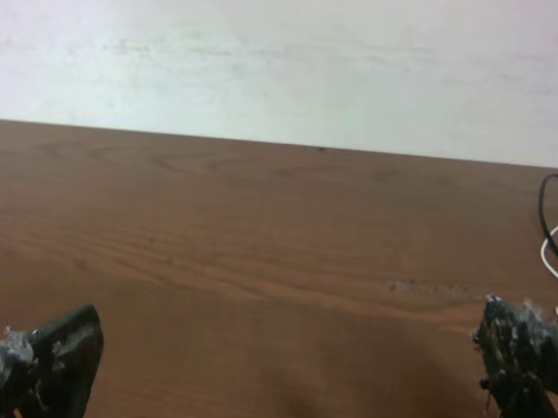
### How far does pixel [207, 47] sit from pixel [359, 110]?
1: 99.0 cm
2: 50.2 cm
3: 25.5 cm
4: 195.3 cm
3

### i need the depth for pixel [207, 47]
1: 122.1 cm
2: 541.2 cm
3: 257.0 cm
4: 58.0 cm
4

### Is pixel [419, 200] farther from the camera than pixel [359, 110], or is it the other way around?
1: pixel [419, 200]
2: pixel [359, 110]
2

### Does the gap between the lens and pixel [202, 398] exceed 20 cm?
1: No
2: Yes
2

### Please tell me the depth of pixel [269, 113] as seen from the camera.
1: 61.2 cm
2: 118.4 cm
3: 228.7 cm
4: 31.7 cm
1

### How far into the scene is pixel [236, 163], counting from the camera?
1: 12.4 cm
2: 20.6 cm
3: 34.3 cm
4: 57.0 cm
4

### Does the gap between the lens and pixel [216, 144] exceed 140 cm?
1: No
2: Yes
1

